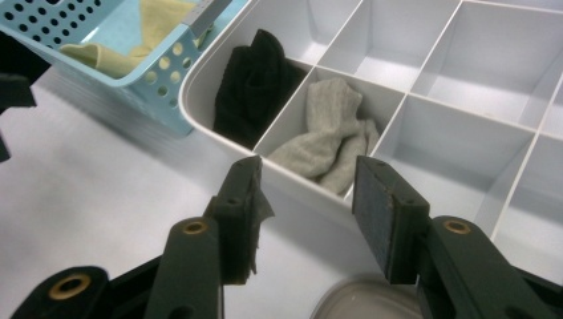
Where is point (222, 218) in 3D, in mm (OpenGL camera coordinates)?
(-14, -14, -70)

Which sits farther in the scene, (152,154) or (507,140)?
(152,154)

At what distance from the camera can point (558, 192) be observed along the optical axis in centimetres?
15.7

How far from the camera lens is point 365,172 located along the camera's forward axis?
94mm

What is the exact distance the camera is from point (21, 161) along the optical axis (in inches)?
12.42

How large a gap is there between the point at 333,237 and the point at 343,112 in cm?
8.2

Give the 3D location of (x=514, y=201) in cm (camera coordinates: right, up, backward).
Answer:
(14.0, -2.5, -17.2)

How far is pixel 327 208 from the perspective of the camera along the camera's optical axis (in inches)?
6.20

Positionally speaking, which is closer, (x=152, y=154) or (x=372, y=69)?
(x=372, y=69)

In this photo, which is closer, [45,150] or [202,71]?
[202,71]

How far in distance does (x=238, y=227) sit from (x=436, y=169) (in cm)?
16.8

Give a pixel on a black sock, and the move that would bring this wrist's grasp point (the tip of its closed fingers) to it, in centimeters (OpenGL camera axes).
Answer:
(256,83), offset (-2.5, 5.7, -7.7)

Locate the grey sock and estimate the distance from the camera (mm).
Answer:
[325, 141], 169 mm

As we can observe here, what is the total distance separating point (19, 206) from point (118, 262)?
0.149 meters

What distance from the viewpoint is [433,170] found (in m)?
0.193

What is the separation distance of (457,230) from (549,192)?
0.469 feet

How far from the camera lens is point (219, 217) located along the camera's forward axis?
0.231 feet

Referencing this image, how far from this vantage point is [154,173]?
0.845 ft

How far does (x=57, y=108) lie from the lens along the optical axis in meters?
0.343

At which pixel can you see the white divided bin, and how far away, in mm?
(449,181), 188 mm
